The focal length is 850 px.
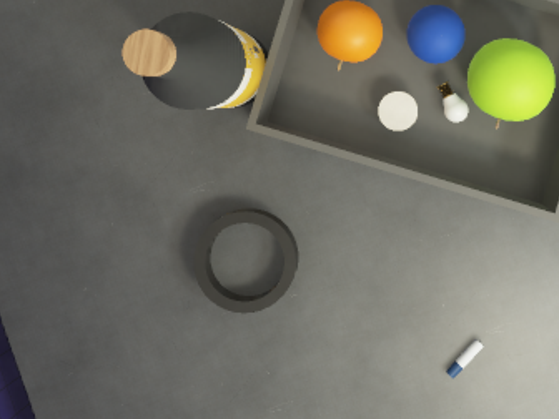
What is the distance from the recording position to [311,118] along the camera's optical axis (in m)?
0.850

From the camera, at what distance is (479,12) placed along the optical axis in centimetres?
81.5

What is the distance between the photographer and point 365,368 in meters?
0.878

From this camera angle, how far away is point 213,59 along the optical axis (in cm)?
64.2

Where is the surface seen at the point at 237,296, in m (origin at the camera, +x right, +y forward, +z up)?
(-0.039, 0.875, -0.084)

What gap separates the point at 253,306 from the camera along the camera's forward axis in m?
0.859

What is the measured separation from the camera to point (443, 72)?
32.56 inches

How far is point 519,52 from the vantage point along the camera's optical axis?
29.24 inches

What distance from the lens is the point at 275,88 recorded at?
0.837 m

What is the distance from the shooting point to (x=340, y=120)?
0.846 meters
